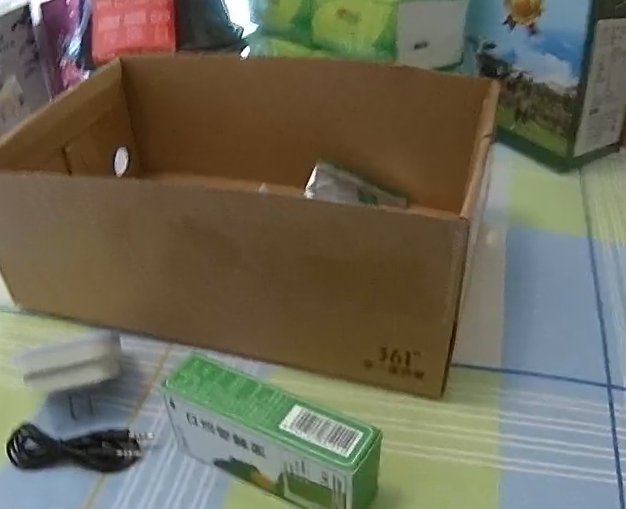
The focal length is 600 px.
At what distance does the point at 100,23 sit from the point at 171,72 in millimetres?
190

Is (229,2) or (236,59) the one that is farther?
(229,2)

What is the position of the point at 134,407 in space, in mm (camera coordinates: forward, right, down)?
(362, -113, 93)

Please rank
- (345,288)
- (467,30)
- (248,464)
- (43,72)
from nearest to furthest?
1. (248,464)
2. (345,288)
3. (467,30)
4. (43,72)

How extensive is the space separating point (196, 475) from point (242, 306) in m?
0.103

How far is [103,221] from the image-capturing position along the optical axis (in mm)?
352

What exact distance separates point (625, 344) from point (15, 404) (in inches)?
16.84

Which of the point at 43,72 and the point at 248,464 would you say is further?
the point at 43,72

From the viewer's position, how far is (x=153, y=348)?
15.91 inches

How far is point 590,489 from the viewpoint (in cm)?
29.9

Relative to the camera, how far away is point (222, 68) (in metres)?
0.502

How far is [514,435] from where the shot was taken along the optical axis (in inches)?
13.11

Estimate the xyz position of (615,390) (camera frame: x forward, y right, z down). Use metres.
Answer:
(0.359, 0.201, 0.081)

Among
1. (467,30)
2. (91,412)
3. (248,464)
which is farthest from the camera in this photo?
(467,30)

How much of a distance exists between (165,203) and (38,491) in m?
0.182

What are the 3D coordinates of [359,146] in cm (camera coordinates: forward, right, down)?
(50.8, 3.9, -9.2)

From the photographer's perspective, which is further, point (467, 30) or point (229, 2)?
point (229, 2)

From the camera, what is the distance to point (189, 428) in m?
0.309

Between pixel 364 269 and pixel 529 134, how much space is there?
1.206 feet

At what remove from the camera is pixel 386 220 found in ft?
0.957

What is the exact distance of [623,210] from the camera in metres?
0.531

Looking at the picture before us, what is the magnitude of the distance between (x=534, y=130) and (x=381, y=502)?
0.432 meters

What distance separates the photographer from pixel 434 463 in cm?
32.0
